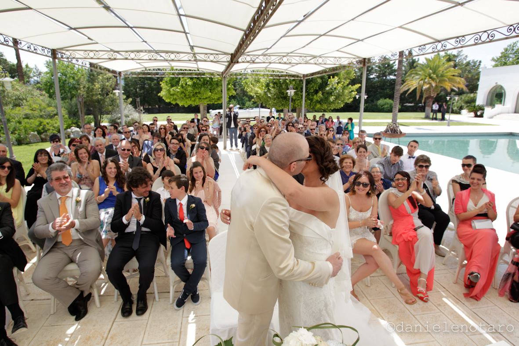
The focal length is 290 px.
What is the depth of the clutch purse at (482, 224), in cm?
368.2
